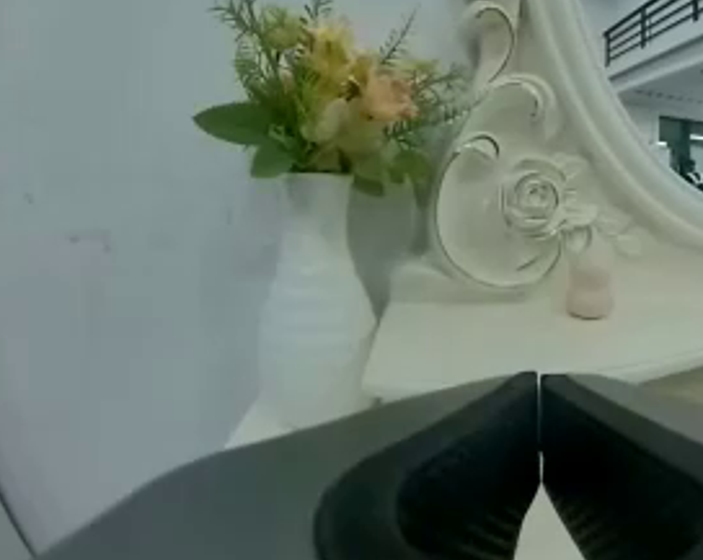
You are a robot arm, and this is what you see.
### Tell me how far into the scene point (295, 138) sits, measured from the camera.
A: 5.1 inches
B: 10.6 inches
B

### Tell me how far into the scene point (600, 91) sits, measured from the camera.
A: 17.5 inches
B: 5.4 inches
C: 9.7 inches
C

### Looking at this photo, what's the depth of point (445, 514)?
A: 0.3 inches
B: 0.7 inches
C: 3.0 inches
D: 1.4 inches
C

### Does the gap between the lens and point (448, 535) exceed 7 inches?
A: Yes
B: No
B

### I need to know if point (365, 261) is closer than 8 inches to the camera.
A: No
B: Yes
A

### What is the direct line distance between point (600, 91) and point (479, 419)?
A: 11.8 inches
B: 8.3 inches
A

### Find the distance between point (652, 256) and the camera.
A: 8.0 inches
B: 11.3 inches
B

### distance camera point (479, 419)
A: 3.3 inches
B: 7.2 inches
A

